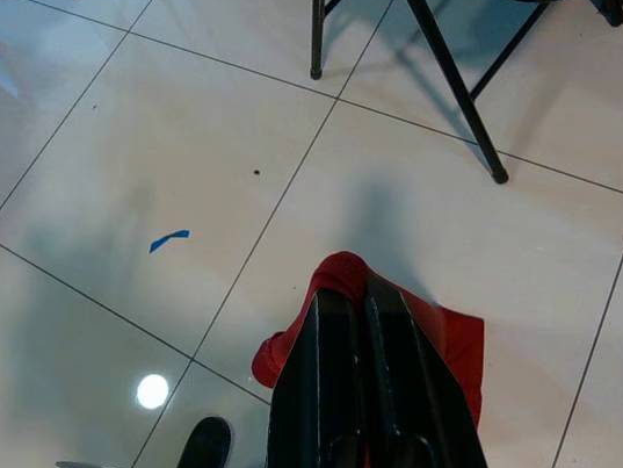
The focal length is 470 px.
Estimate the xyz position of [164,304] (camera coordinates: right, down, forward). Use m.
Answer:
(-0.267, 0.128, 0.846)

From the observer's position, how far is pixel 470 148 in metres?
0.824

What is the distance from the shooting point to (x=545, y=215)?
75.7cm

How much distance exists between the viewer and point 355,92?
912 millimetres

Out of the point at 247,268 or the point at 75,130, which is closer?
the point at 247,268

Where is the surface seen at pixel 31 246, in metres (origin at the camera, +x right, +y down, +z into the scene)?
(-0.566, 0.026, 0.942)

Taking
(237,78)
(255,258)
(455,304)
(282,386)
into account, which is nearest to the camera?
(282,386)

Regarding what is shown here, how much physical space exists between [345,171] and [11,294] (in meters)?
0.695

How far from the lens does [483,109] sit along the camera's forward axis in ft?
2.765

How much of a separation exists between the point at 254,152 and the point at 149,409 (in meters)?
0.497

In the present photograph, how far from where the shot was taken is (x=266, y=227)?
2.812 feet

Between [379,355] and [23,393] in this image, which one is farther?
[23,393]

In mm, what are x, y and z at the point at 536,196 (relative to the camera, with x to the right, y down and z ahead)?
(374, -62, 770)

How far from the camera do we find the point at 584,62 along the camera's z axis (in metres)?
0.836

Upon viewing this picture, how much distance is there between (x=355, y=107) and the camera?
90.1cm

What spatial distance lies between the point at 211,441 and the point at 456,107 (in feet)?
2.330

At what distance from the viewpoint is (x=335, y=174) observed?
862 millimetres

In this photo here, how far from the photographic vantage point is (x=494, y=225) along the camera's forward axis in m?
0.769

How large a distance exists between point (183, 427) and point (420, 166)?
0.597 m

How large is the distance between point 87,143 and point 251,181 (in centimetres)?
39.1

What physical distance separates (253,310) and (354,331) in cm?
74.4

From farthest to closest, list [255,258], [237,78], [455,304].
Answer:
[237,78] > [255,258] > [455,304]

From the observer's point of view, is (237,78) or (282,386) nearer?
(282,386)
